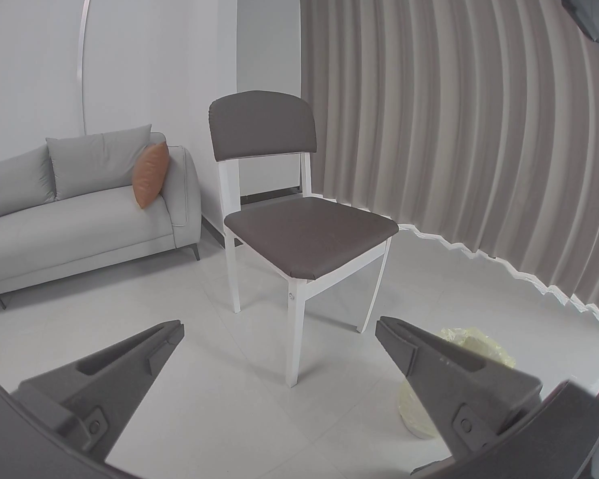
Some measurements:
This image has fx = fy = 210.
Query: For the spot at pixel (343, 80) and the spot at pixel (459, 165), whose distance to the camera is larger? Tell me briefly.
Result: I'd go with the spot at pixel (343, 80).
Query: For the spot at pixel (211, 244) and the spot at pixel (243, 361), whose distance to the camera is larger? Tell me briefly.
Result: I'd go with the spot at pixel (211, 244).
Query: For the spot at pixel (131, 180) and the spot at pixel (461, 263), whose distance to the camera is larger? Tell me briefly.
Result: I'd go with the spot at pixel (461, 263).
Query: Compute the depth of the spot at pixel (205, 179) in camera coordinates. Tell me briefly.
Result: I'd say 1.21 m.
Query: How far does the spot at pixel (211, 244) sit from the spot at pixel (243, 361)? Tell me briefly.
Result: approx 0.86 m
Query: What is the direct line distance between the spot at pixel (131, 180) and the spot at pixel (205, 179)? Tell me briefly.
Result: Just about 0.49 m.
